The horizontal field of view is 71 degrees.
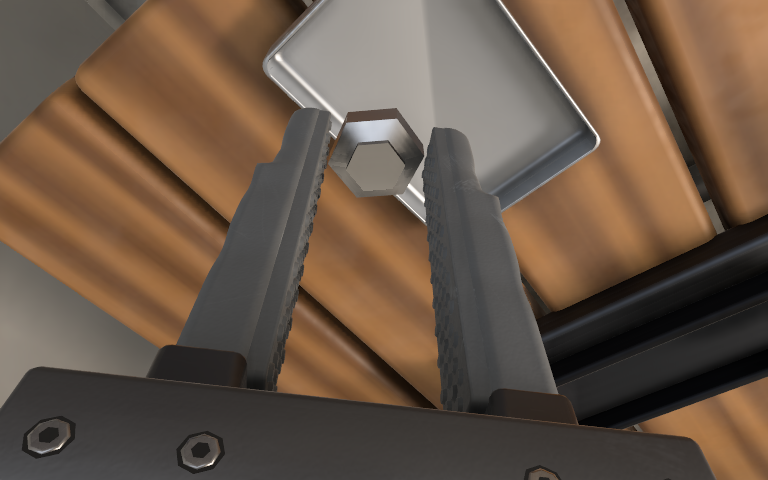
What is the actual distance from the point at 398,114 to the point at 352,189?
0.03 m

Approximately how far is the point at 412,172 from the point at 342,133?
0.03 m

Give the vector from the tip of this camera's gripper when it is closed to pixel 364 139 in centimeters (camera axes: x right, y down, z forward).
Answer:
(-0.4, 0.0, -0.6)

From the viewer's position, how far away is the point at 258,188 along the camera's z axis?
0.12 meters

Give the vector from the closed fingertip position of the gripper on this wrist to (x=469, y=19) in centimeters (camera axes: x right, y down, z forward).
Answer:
(3.8, -6.4, 6.2)

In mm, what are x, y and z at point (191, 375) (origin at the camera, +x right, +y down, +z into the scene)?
(-26, 18, 72)

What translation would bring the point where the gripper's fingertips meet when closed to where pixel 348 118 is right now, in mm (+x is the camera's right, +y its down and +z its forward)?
(-9, -7, -3)

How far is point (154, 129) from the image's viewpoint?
0.26 m

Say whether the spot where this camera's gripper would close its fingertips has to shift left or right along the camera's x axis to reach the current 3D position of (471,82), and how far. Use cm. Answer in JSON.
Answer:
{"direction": "right", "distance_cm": 4.1}

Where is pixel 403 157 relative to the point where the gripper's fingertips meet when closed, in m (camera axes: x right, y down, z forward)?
(0.008, 0.005, -0.002)

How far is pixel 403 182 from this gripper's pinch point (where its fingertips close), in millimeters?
15

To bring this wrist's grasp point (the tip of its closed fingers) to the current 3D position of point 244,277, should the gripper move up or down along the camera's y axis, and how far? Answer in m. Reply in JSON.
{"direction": "down", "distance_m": 0.036}

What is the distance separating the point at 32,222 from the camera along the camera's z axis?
292 mm

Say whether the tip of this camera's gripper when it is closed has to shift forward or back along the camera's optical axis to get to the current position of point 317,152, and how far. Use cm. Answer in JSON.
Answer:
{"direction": "back", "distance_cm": 2.9}

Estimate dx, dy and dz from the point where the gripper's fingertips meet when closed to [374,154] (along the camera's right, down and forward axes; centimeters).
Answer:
(-0.1, 0.4, -0.5)

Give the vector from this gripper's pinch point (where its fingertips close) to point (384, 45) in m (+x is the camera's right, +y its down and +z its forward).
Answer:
(0.002, -0.055, 0.068)

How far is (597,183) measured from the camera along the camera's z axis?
27.9 centimetres

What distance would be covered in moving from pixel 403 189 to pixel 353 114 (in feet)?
0.09

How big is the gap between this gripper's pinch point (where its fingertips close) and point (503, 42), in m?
0.10

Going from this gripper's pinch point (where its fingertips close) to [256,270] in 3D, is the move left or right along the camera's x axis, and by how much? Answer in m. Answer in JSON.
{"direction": "left", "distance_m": 0.021}
